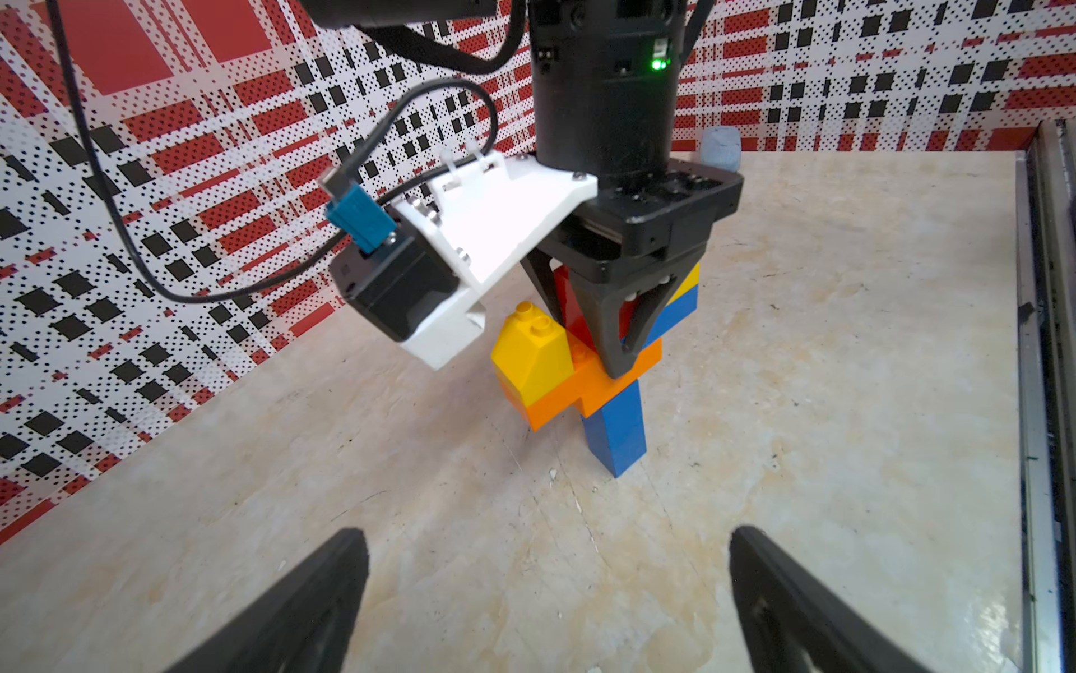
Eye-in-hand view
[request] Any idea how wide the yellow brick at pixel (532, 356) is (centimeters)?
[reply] Close to 3.8 centimeters.
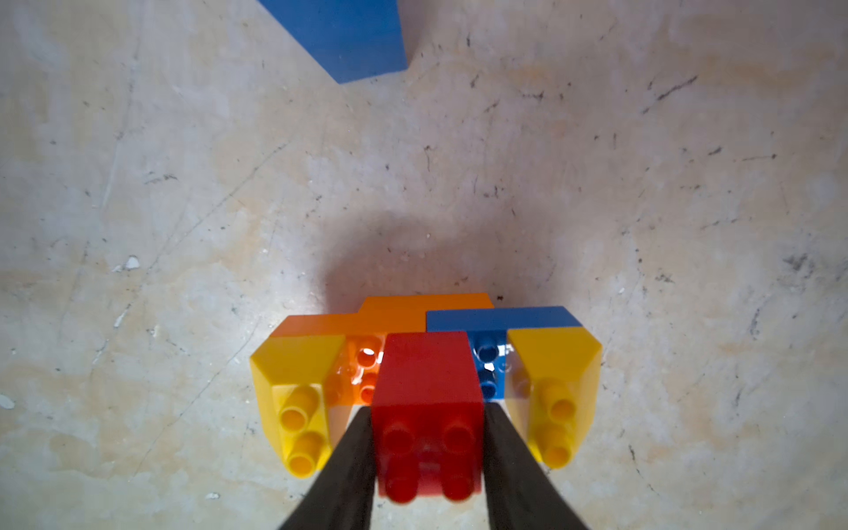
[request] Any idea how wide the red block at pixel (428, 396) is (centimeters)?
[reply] Close to 3.0 centimeters.
